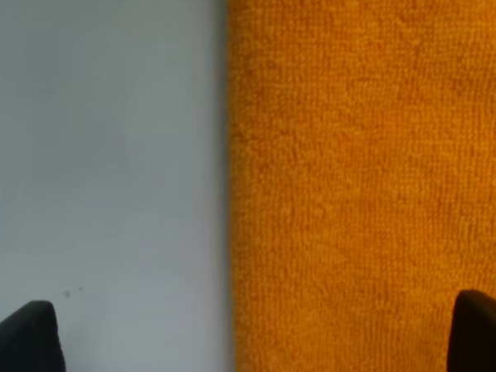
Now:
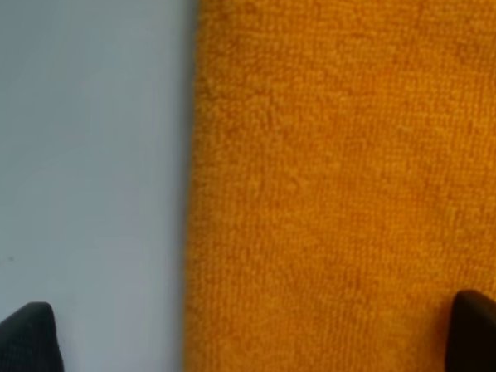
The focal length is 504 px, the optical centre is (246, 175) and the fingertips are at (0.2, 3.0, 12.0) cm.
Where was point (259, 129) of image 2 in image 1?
[286, 164]
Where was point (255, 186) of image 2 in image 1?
[287, 213]
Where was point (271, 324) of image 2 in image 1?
[311, 335]
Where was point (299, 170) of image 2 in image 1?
[324, 197]
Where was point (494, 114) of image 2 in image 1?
[493, 137]
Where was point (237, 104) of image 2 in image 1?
[266, 143]
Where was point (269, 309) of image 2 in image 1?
[309, 322]
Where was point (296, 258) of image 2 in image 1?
[328, 275]
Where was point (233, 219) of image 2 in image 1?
[270, 243]
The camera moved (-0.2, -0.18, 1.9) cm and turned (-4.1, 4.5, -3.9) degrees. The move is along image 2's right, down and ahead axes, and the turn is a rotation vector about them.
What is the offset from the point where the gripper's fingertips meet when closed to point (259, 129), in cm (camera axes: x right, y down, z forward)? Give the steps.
In image 1: (286, 164)
Lens distortion: small, but the shift is too small to rely on once the turn is undone
Depth ≈ 10.8 cm
Right of the camera = (x - centre x) · depth / focal length = (259 - 246) · 10.8 / 504 = 0.3 cm
Down from the camera = (y - centre y) · depth / focal length = (129 - 175) · 10.8 / 504 = -1.0 cm
From the fingertips = (right, down, depth) - fingertips = (0.3, -1.0, 10.8) - (0.2, 3.0, 12.0) = (0.1, -4.0, -1.2) cm
Between the fingers? no
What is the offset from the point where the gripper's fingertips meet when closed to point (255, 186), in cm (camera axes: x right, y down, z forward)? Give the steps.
In image 1: (287, 213)
Lens distortion: small
Corrected for the turn = (287, 213) rotated by (4.1, -4.5, 3.9) degrees = (246, 178)
Parallax in x = 246 - 255 = -9 px, too small to triangulate
Depth ≈ 11.2 cm
Right of the camera = (x - centre x) · depth / focal length = (255 - 246) · 11.2 / 504 = 0.2 cm
Down from the camera = (y - centre y) · depth / focal length = (186 - 175) · 11.2 / 504 = 0.2 cm
From the fingertips = (right, down, depth) - fingertips = (0.2, 0.2, 11.2) - (0.2, 3.0, 12.0) = (0.0, -2.8, -0.8) cm
Between the fingers? no
